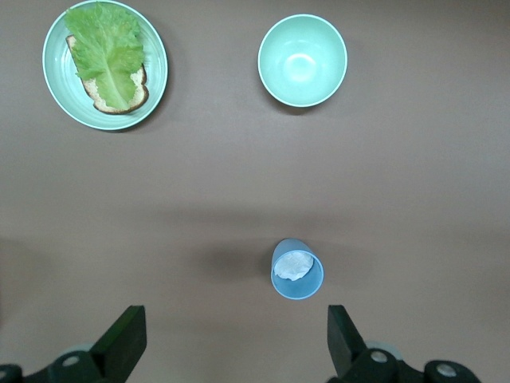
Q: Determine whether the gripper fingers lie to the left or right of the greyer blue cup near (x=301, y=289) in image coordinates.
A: Left.
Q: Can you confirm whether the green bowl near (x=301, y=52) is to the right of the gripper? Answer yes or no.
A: Yes.
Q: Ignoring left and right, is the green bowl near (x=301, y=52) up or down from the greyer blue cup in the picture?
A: Up.
